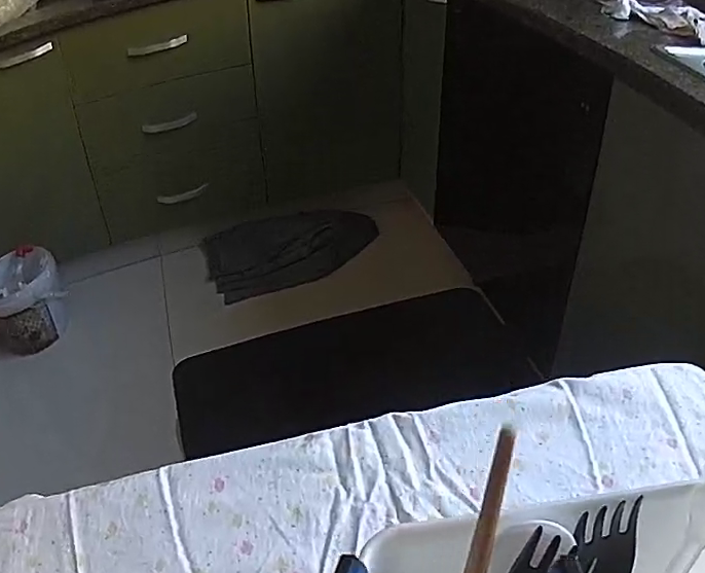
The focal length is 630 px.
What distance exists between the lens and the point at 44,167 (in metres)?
1.56

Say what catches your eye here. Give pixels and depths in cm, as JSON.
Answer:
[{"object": "flowered tablecloth", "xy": [152, 568], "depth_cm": 33.9}]

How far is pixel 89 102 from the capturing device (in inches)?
59.09

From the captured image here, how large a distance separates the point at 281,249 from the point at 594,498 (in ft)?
5.49

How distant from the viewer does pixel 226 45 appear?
60.35 inches

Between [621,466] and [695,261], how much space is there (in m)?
0.50

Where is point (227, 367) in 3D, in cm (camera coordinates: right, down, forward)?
(-29.9, 18.4, 148.3)

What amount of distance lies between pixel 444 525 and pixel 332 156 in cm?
173.3

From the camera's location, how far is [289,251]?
5.946ft

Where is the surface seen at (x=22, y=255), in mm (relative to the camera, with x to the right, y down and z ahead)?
(-928, -128, 1610)

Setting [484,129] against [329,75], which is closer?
[484,129]

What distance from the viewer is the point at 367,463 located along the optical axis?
0.39m

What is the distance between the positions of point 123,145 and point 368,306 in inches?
31.41

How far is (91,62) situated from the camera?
143.5cm

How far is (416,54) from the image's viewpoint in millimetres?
1587

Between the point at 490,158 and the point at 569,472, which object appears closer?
the point at 569,472

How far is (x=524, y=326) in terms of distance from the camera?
1339 mm

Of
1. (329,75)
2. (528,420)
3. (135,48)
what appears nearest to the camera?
(528,420)
